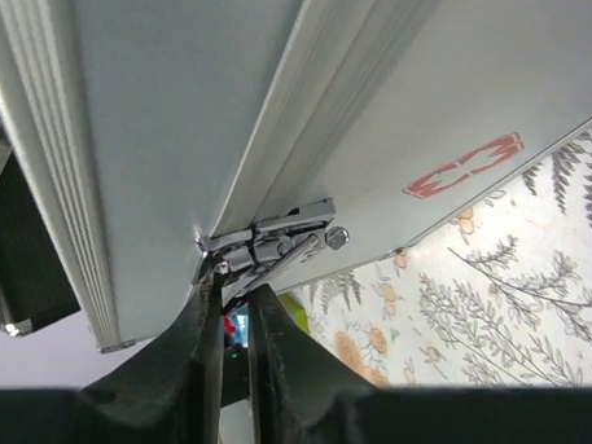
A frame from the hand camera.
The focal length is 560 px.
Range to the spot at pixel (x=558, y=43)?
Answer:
11.4 cm
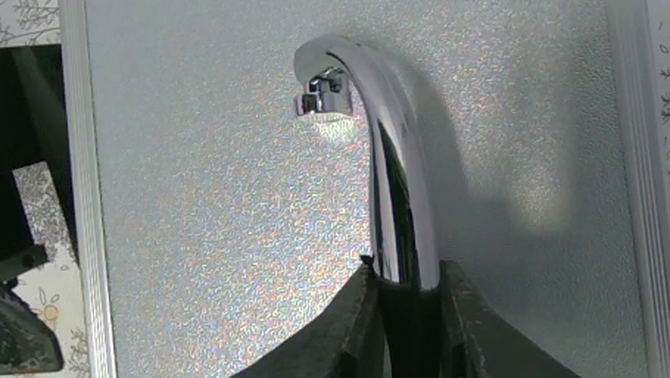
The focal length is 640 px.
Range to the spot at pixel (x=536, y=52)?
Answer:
14.2 cm
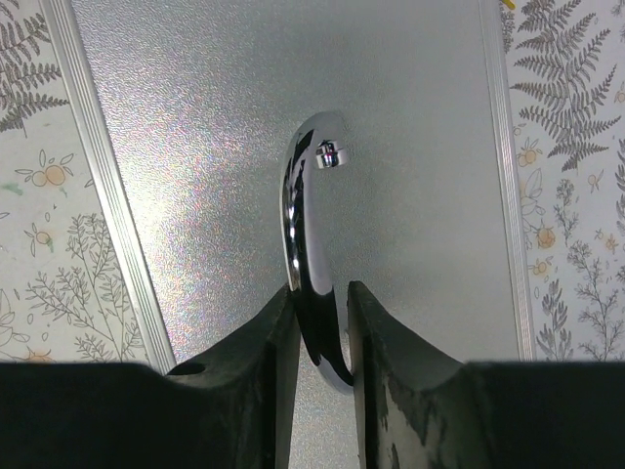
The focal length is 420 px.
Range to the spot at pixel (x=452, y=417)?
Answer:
4.4 cm
